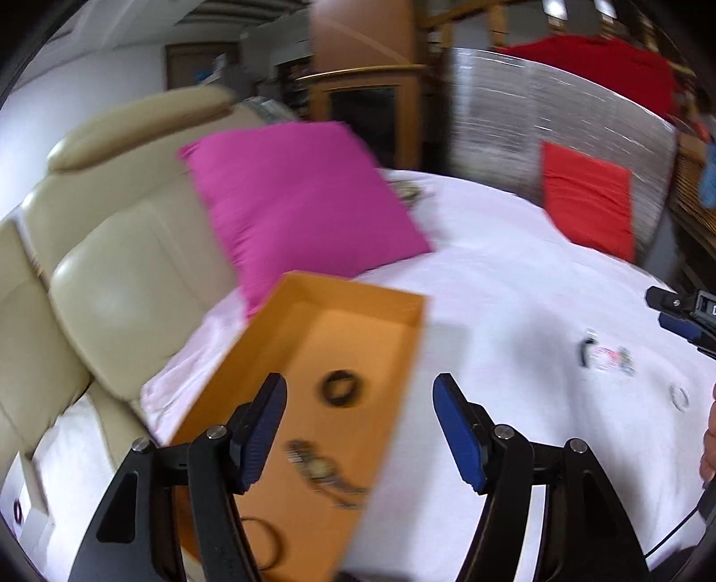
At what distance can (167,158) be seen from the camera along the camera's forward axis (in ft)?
1.343

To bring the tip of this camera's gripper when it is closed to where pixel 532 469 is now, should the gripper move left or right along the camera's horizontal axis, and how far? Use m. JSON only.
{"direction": "right", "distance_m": 0.048}

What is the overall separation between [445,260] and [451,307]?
148 millimetres

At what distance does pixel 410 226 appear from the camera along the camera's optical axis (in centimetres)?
52.2

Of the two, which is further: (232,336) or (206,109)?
(206,109)

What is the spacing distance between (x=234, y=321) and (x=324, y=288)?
0.517ft

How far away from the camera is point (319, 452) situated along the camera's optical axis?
25.3 centimetres

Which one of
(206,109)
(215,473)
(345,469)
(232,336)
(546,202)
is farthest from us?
(546,202)

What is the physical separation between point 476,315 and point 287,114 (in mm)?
846

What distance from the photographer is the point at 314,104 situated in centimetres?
80.7

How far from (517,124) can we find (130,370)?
1296mm

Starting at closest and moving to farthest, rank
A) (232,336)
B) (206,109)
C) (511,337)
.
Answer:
(511,337)
(232,336)
(206,109)

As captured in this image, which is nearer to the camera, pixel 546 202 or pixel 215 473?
pixel 215 473

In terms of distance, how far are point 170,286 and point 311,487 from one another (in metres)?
0.351

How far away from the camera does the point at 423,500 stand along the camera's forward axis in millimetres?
210

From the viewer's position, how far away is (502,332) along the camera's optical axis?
357 millimetres

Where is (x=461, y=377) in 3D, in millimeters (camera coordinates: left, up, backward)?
(-124, -83, -307)

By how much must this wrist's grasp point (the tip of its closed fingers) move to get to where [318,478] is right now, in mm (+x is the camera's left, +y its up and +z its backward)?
(38, -131, -101)

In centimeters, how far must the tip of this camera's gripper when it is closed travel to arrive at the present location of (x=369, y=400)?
17.6

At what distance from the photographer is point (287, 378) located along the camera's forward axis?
1.049ft

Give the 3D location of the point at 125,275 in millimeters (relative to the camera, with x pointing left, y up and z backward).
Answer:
(361, 51, -312)

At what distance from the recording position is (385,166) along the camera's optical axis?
90.0cm

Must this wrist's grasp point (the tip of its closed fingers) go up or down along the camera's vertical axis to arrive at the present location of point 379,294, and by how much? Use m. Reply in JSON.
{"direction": "up", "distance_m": 0.052}

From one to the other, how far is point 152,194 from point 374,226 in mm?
418

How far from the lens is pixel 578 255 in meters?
0.528

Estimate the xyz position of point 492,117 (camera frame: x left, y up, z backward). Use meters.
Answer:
(-0.505, 0.713, -0.759)
